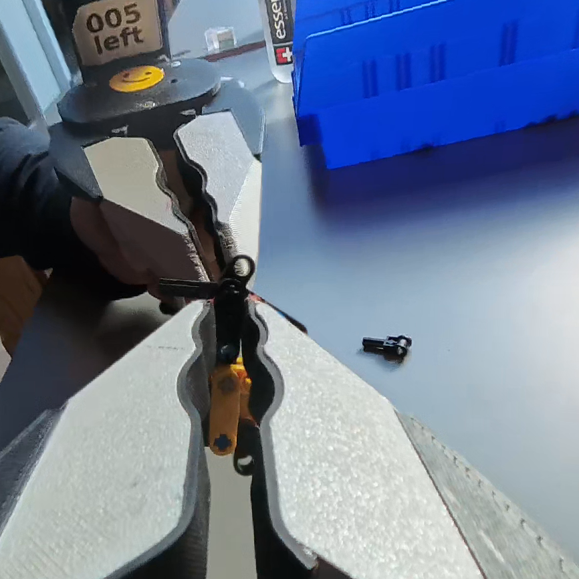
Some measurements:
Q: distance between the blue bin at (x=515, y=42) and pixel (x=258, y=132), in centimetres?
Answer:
Around 27.0 cm
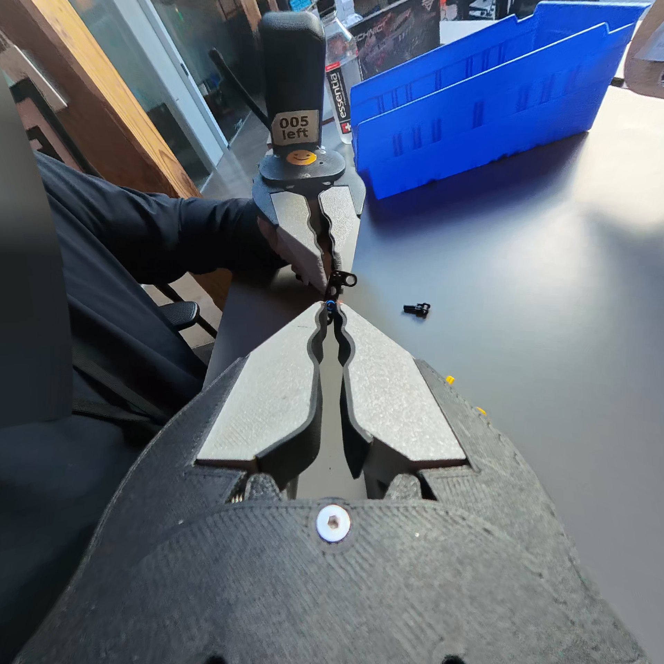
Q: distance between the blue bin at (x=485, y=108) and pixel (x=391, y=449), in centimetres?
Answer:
Around 41.1 cm
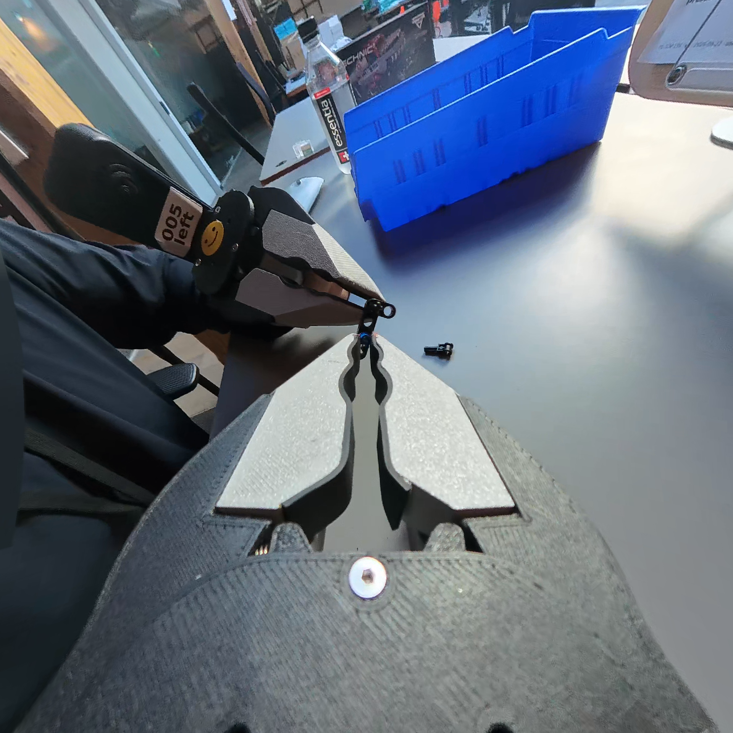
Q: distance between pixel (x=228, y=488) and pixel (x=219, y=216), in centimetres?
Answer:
Around 21.4 cm
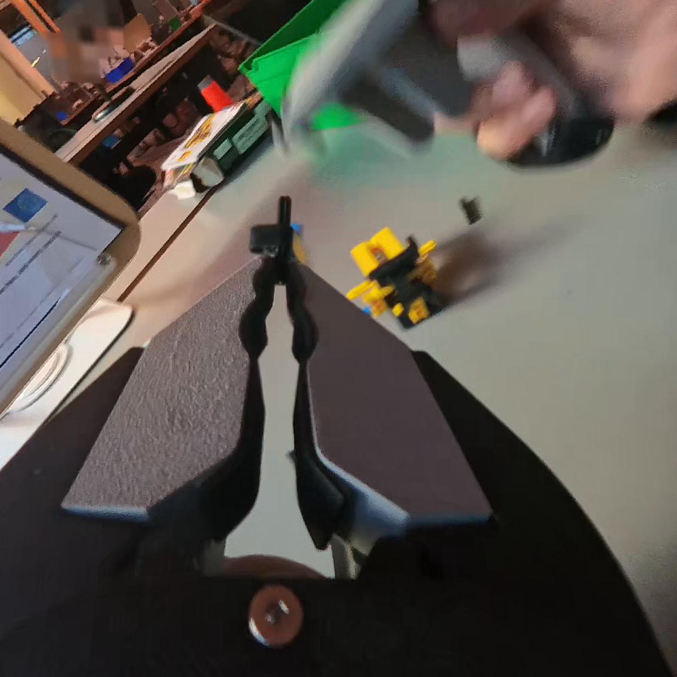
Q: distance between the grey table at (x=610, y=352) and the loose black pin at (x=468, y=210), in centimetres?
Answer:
Around 13.1 cm
